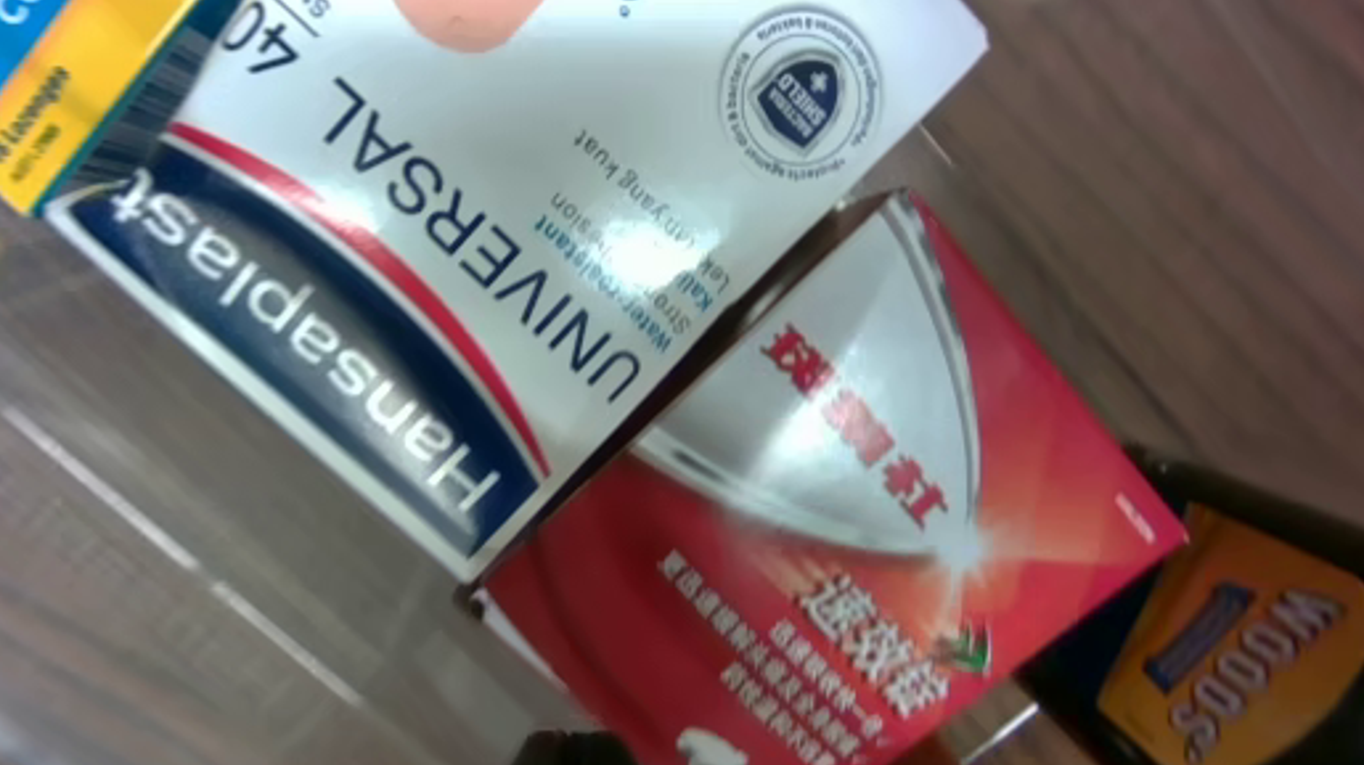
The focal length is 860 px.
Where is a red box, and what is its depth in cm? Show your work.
Pixel: (877, 509)
Opposite edges: (601, 719), (1046, 361)
Size in the image = √((1046 − 601)² + (719 − 361)²) = 571 px
Real size ≈ 8.7 cm
Distance = focal length × real size / size in the image = 860 × 8.7 / 571 = 13.1 cm
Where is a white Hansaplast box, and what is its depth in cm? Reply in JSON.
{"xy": [472, 189], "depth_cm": 11.5}
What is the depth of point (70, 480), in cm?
17.3
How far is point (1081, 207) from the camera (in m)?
0.156
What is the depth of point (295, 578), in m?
0.178
